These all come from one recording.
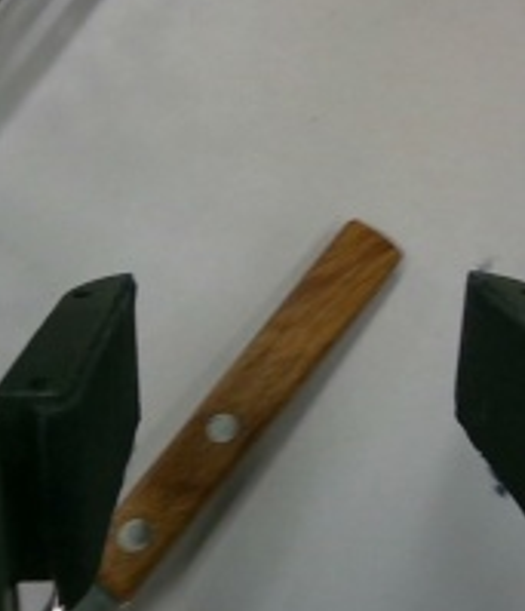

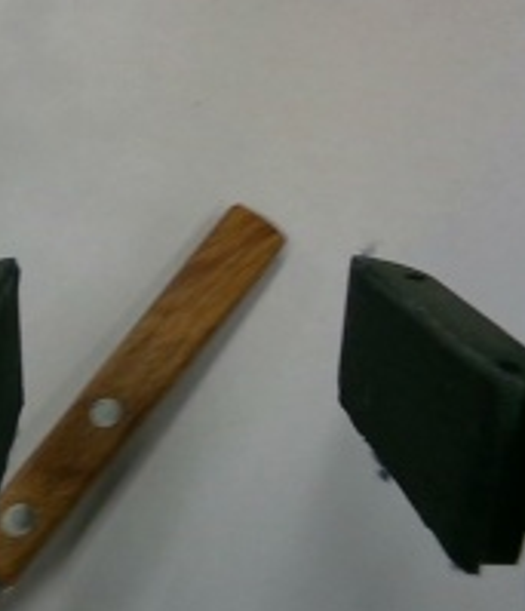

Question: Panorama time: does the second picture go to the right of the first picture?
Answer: yes

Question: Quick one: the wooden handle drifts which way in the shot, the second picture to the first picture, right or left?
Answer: right

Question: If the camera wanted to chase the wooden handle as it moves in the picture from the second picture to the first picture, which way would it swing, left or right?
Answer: right

